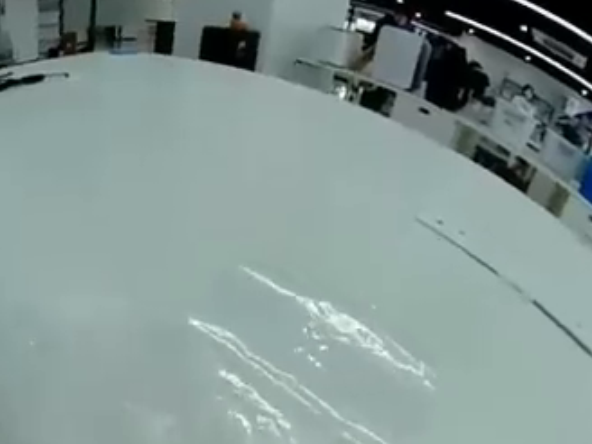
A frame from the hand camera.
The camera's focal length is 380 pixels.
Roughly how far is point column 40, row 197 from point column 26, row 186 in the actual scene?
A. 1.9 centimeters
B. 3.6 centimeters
B.
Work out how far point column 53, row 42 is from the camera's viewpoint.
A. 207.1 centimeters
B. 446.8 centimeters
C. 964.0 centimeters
B.
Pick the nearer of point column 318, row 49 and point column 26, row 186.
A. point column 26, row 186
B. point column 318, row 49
A.
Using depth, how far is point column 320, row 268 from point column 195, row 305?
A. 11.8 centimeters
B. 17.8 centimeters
A.
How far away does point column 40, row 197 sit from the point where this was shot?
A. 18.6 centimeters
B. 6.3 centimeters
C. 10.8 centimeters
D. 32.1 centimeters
D.
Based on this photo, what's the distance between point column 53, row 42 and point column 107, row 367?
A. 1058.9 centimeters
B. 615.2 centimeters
B.
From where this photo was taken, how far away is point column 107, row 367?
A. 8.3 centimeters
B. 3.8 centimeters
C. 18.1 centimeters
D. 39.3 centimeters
C.
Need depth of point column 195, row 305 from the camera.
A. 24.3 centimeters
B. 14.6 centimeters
A.
